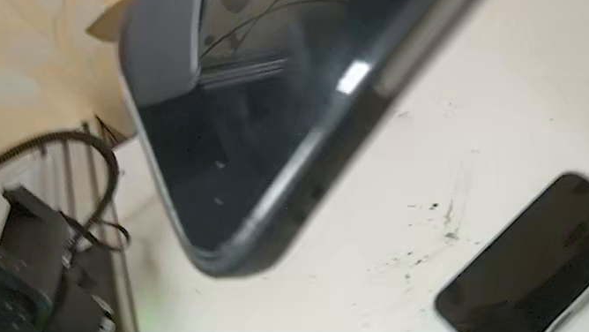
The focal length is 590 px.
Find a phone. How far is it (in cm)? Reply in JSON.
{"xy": [575, 235], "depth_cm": 41.5}
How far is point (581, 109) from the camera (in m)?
0.495
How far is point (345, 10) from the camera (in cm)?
8.7
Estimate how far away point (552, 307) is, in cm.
38.8
